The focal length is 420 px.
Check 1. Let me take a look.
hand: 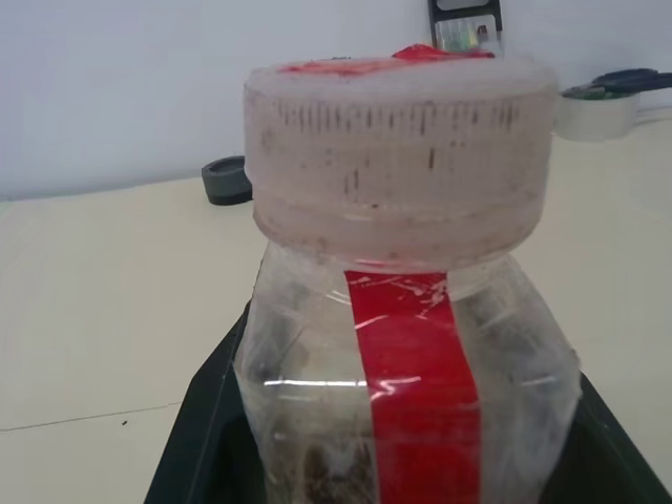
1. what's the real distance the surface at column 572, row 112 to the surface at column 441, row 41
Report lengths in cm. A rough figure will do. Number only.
18
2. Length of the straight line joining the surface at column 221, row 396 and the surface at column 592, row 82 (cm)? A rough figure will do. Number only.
61
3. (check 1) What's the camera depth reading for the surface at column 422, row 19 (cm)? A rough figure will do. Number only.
49
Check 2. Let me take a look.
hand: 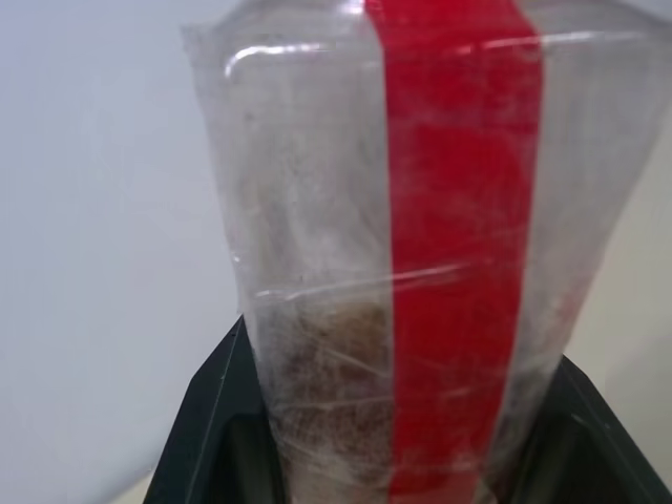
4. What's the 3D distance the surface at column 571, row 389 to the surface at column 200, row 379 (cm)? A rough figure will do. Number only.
6
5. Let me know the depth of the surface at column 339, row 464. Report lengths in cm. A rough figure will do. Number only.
6
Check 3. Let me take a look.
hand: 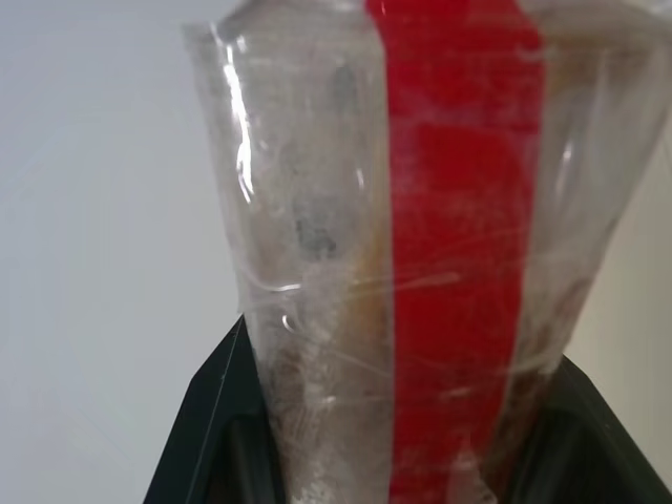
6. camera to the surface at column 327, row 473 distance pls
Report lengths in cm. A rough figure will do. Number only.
7
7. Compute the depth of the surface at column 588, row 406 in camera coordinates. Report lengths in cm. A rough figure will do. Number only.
7
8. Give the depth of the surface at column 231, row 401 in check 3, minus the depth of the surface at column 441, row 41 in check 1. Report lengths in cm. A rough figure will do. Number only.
-41
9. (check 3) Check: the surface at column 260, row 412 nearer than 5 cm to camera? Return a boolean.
false
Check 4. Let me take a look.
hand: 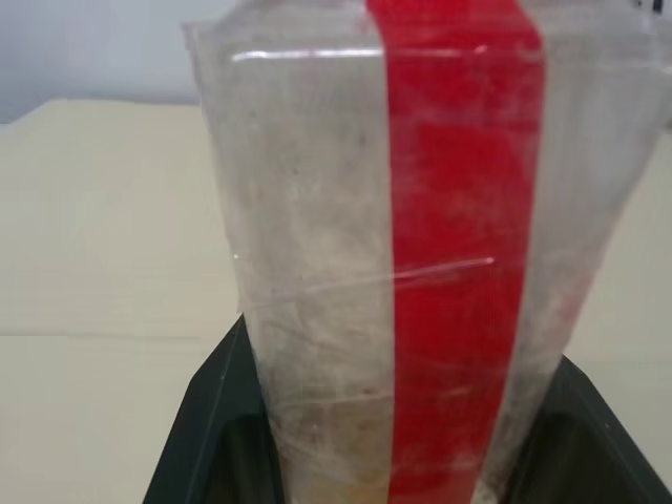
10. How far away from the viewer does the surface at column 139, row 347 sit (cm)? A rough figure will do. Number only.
20
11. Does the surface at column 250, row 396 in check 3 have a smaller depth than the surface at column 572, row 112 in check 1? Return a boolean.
true
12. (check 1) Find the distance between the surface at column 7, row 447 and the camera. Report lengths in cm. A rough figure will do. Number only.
20
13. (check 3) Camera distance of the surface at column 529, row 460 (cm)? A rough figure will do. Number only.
7
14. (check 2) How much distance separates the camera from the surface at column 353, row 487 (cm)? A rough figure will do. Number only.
6
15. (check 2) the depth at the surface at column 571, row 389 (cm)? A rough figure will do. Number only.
7
